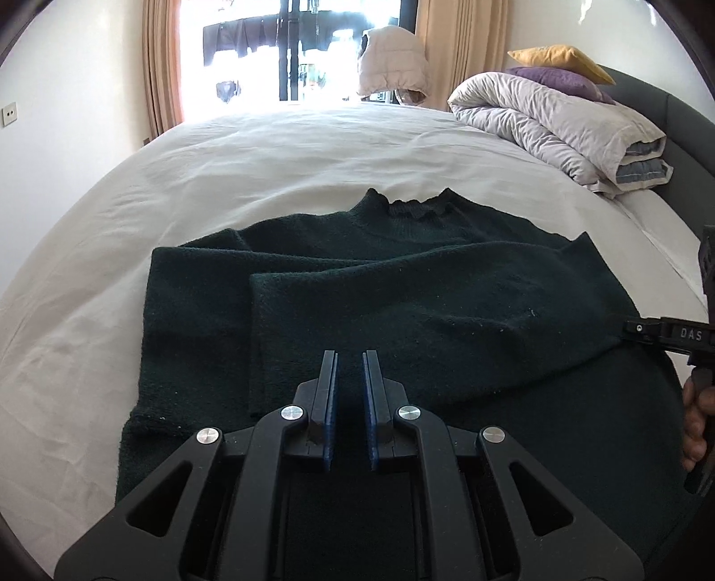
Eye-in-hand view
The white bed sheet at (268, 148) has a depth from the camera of 0.477 m.
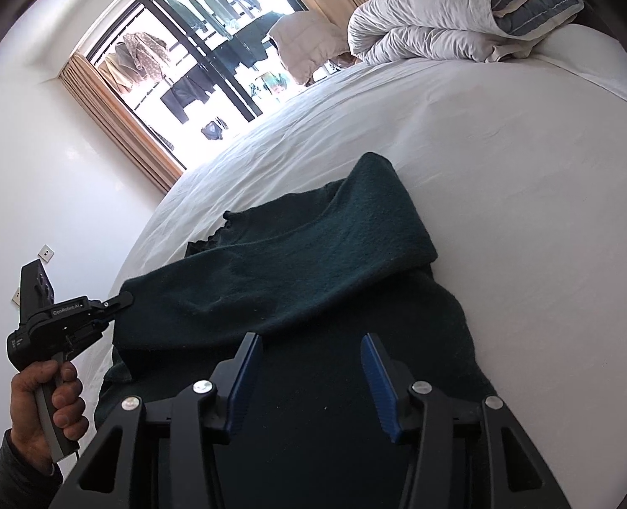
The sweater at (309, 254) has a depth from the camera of 0.235 m.
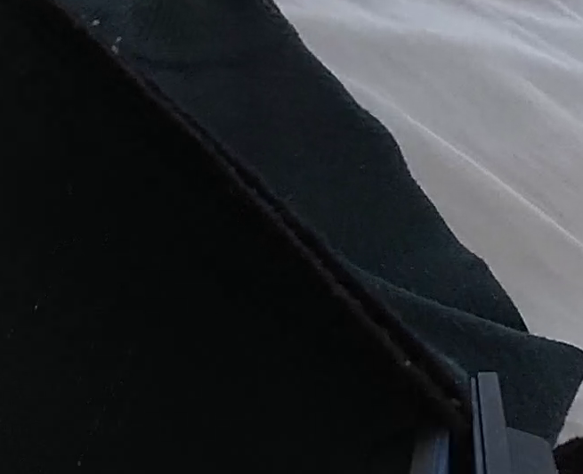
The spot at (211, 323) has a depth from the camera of 0.146 m.
